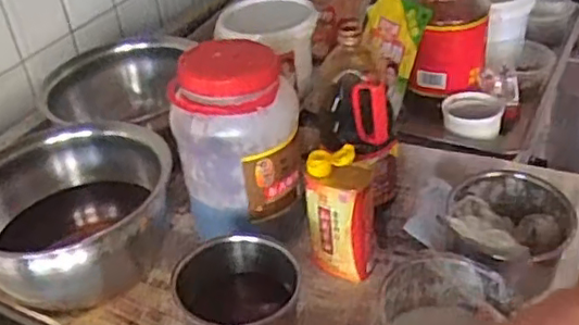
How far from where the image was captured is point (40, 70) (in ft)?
5.076

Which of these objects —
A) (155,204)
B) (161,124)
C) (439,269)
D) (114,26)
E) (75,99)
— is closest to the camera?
(439,269)

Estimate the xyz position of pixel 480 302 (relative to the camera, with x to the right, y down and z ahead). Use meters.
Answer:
(0.225, 0.165, 0.808)

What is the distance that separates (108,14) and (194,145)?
94.4cm

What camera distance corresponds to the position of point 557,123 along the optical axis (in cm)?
156.2

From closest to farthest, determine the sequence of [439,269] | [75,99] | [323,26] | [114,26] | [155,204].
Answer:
[439,269], [155,204], [75,99], [323,26], [114,26]

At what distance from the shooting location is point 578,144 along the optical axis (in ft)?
5.245

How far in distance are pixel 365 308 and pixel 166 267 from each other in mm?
294

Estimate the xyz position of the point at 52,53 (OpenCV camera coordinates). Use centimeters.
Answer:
(-55.9, -25.6, 157.4)

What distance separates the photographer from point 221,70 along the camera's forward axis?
35.63 inches

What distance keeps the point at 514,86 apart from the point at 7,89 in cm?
106.2

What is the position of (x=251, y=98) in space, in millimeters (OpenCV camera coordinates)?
(-49, -83, 866)

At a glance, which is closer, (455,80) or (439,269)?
(439,269)

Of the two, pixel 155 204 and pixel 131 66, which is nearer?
pixel 155 204

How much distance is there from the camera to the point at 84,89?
4.012ft

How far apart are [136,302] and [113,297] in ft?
0.108

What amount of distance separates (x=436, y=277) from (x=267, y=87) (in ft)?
1.046

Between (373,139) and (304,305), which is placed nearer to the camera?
(304,305)

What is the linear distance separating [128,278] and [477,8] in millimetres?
723

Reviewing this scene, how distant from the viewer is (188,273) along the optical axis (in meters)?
0.888

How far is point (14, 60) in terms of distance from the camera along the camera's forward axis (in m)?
1.487

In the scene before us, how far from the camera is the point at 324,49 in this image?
151.0 cm

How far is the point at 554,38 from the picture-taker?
56.11 inches
